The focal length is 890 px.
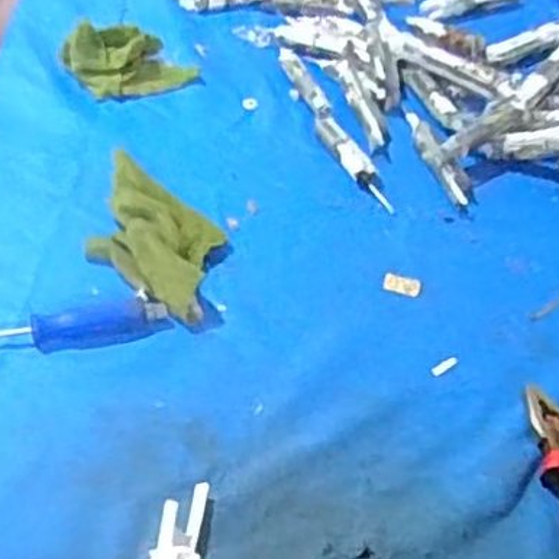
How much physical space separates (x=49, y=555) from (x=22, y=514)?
30 mm

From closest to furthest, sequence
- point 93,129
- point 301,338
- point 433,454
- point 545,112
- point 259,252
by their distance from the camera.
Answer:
1. point 433,454
2. point 301,338
3. point 259,252
4. point 93,129
5. point 545,112

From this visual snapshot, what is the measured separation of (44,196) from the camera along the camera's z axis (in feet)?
2.191

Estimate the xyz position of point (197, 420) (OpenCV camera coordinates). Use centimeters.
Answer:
(-4.9, 8.5, 52.9)

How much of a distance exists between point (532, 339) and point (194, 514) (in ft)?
0.935

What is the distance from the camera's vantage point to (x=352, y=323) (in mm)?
626

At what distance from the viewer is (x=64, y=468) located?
0.489 metres

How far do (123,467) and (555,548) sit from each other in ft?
0.812

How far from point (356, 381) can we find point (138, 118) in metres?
0.324

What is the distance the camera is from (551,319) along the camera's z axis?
66.3 centimetres

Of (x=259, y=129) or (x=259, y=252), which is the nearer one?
(x=259, y=252)

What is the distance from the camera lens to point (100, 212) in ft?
2.172

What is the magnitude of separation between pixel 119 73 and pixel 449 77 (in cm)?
30.5

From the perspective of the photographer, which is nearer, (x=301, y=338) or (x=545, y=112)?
(x=301, y=338)

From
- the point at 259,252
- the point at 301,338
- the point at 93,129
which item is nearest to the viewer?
the point at 301,338

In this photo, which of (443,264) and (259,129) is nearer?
(443,264)

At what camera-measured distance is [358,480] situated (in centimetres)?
51.8

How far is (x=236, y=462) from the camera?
511mm

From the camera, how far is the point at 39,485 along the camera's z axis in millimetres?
480

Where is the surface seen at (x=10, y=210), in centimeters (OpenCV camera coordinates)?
(-19.9, -5.1, 65.0)

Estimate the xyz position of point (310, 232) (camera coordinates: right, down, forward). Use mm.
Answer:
(22, -34, 693)

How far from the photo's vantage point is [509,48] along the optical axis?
3.145 feet

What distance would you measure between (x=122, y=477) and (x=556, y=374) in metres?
0.302
